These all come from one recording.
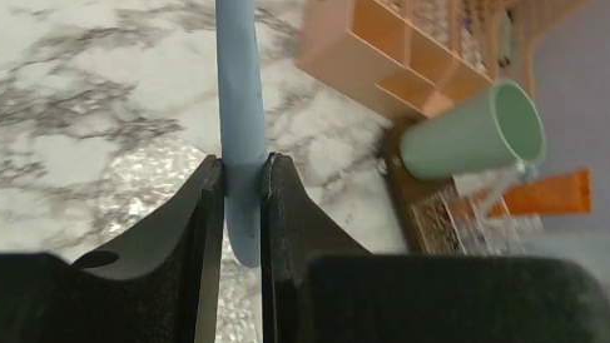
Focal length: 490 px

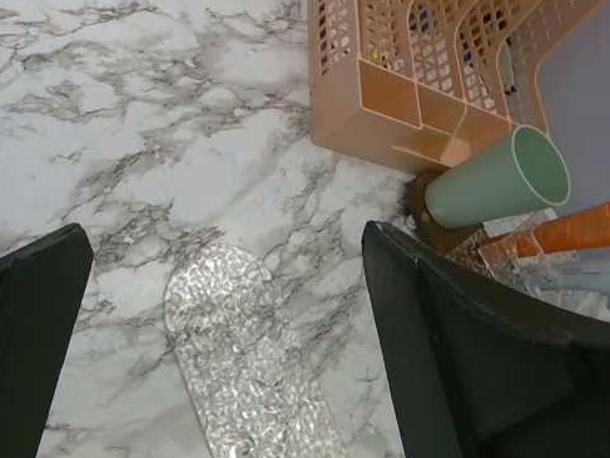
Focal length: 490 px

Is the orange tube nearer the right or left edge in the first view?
Right.
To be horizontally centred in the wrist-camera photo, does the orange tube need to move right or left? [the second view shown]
Left.
